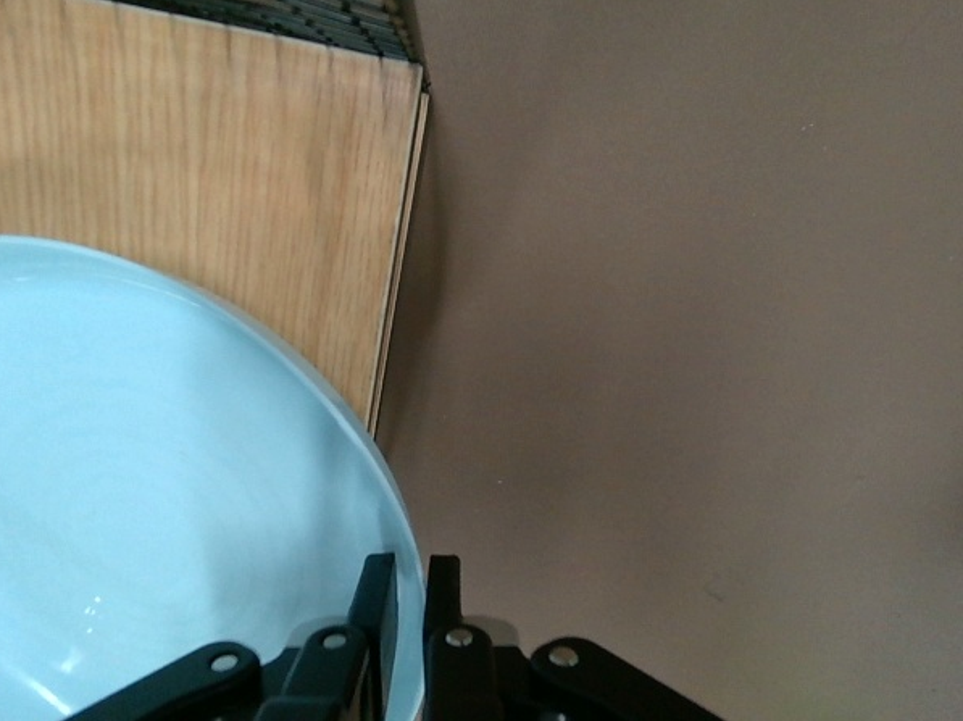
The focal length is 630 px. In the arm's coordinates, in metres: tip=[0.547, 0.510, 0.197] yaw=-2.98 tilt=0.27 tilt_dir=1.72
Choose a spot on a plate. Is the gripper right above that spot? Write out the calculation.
Plate: at (158, 487)
Where the gripper would land: (428, 335)
Offset right in the picture ≈ -0.072 m
Offset up in the picture ≈ 0.019 m (as if seen from straight overhead; perspective puts the point's pixel below the landing spot)
Picture right, in the arm's axes = (cos(yaw), sin(yaw)) = (cos(-2.98), sin(-2.98)) = (-0.987, -0.161)
Picture up, in the arm's axes = (-sin(yaw), cos(yaw)) = (0.161, -0.987)
Move = offset right · picture right + offset up · picture up = -0.072 · (-0.987, -0.161) + 0.019 · (0.161, -0.987) = (0.074, -0.007) m
Goal = tip + move = (0.547, 0.510) + (0.074, -0.007) = (0.621, 0.503) m
Length of the move = √(0.074² + (-0.007)²) = 0.074 m
Lined up (within 0.02 m)? 0.074 ≥ 0.02, so no
